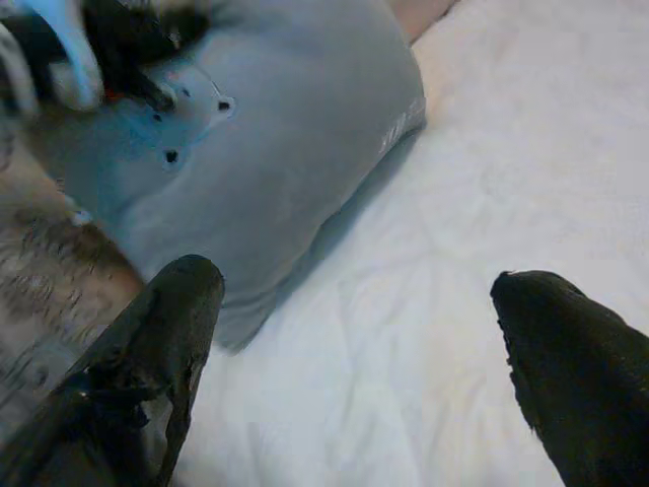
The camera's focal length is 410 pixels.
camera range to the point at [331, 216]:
42.5cm
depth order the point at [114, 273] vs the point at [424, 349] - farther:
The point at [114, 273]
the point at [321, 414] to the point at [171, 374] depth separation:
22.1cm
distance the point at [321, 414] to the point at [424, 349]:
8.7cm
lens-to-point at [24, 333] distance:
34.1cm
